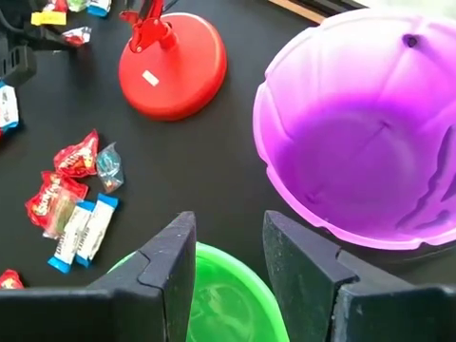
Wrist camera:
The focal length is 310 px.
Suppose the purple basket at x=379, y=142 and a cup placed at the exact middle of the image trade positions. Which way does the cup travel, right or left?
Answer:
right
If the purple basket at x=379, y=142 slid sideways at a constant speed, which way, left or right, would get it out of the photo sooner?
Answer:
right
